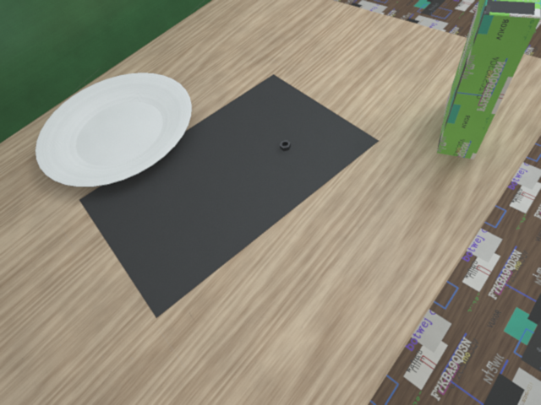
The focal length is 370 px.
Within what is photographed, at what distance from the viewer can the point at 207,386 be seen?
344 mm

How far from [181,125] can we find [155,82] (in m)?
0.121

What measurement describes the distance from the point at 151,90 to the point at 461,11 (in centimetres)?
206.6

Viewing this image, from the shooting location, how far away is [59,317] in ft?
1.326

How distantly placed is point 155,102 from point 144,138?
0.076 metres

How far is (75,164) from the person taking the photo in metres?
0.525

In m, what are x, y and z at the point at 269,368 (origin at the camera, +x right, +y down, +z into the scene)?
(-0.001, 0.155, 0.346)

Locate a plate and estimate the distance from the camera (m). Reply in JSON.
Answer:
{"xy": [113, 129], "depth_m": 0.563}

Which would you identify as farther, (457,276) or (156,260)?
(457,276)

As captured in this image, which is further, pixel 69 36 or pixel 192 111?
pixel 69 36

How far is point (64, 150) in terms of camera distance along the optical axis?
0.543 meters

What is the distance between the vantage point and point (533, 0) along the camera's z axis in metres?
0.319

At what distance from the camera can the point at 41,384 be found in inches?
14.41

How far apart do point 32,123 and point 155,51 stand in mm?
242

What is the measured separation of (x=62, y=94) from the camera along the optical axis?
28.09 inches

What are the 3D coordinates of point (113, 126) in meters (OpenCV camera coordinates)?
(-0.239, -0.115, 0.567)

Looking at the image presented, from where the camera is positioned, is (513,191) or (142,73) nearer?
(142,73)

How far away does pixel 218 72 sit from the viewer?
2.026 ft
